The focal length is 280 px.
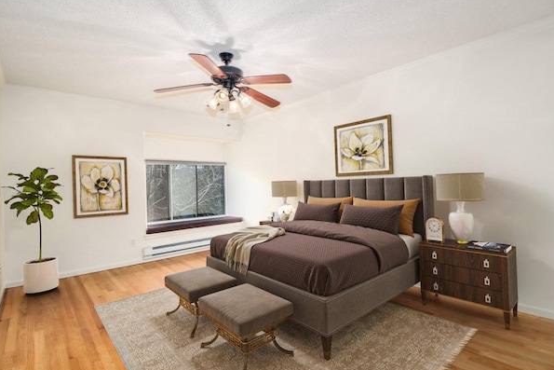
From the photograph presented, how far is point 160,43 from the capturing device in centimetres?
277

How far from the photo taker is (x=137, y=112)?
190 inches

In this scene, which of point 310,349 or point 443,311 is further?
point 443,311

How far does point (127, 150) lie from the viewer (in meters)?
4.74

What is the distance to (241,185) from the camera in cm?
628

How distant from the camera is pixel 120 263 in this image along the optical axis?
182 inches

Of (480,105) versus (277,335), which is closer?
(277,335)

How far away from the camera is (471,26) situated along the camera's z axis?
2.65 m

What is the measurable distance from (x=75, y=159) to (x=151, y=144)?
4.72 ft

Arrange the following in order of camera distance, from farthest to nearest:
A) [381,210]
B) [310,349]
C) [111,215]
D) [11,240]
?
1. [111,215]
2. [11,240]
3. [381,210]
4. [310,349]

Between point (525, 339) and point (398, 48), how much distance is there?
2.92 metres

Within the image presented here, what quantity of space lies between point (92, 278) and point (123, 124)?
2431 millimetres

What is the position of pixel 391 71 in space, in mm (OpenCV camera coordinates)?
(1484, -1471, 3638)

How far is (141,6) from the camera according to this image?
86.9 inches

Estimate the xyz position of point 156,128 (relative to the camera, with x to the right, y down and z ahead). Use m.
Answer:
(-2.14, -1.01, 5.04)

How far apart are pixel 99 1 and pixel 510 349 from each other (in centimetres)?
408

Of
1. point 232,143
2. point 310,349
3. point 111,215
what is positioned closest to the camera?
point 310,349

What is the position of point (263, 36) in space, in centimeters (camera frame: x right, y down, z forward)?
(-12, -141, 269)

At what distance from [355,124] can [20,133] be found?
4.64 m

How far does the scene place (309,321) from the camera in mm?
2141

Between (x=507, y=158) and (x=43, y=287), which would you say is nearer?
(x=507, y=158)

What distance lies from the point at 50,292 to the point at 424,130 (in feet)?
16.6

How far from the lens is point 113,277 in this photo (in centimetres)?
413
